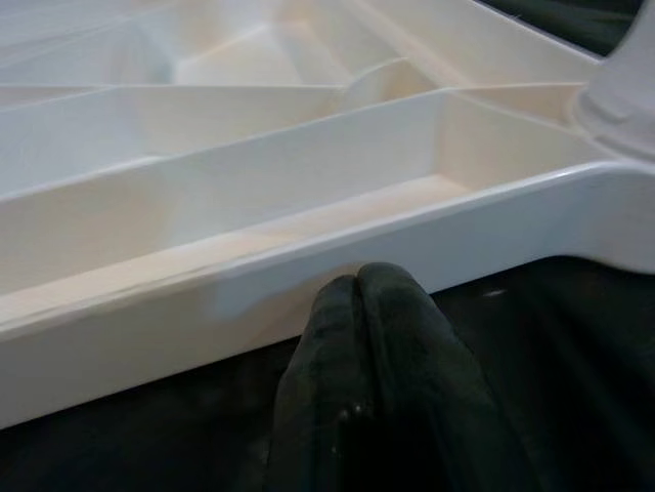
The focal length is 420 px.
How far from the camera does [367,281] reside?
0.080 metres

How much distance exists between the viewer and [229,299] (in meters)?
0.088

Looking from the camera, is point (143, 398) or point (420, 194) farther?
point (420, 194)

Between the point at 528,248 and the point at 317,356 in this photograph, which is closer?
the point at 317,356

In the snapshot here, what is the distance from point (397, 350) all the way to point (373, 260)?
3.0cm

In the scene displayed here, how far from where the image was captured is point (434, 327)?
0.222 feet

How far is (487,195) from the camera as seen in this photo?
0.087m

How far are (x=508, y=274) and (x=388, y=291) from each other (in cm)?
5.5

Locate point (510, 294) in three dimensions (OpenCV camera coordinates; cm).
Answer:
(5.0, 1.5, 11.4)

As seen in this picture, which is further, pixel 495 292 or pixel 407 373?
pixel 495 292

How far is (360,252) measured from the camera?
3.50 inches

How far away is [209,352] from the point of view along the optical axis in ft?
0.330

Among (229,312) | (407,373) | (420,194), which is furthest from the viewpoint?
(420,194)

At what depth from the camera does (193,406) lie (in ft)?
0.335

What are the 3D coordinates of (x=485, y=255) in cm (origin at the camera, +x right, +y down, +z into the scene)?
(3.8, 0.3, 10.2)

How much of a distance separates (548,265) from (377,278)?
65 millimetres

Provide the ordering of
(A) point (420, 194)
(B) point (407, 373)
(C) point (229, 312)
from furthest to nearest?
(A) point (420, 194)
(C) point (229, 312)
(B) point (407, 373)

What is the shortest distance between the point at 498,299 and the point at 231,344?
2.83 inches

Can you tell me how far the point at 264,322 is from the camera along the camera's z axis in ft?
0.321

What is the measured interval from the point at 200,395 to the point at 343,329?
0.056 metres

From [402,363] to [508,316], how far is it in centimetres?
6.3

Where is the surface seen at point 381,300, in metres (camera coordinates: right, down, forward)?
(0.009, 0.010, 0.073)

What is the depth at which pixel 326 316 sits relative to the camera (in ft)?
0.238
